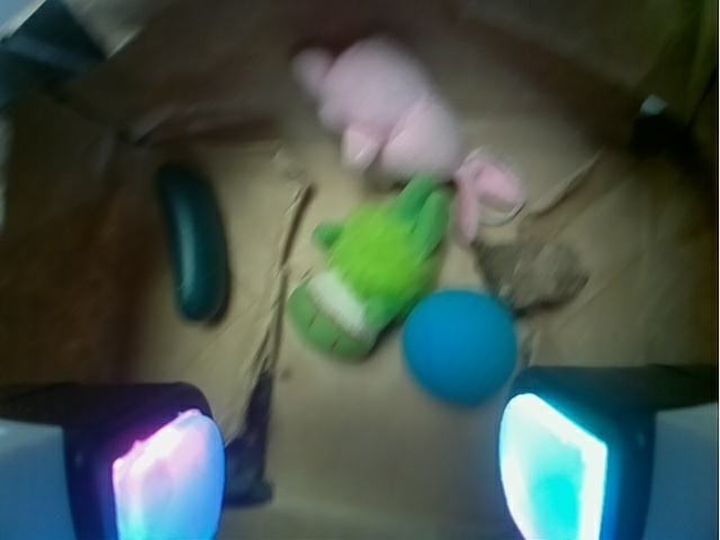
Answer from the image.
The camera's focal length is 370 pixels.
The width of the pickle at <192, 243> is 0.025 m.
The blue ball at <459, 344> has a width of 0.039 m.
In this photo, of the pickle at <192, 243> and the blue ball at <459, 344>, the more distant one is the pickle.
The frog at <370, 267> appears at a camera distance of 0.135 m.
The physical length of the pickle at <192, 243> comes to roughly 0.073 m.
A straight line from the blue ball at <459, 344> to the frog at <370, 267> would be 0.041 m long.
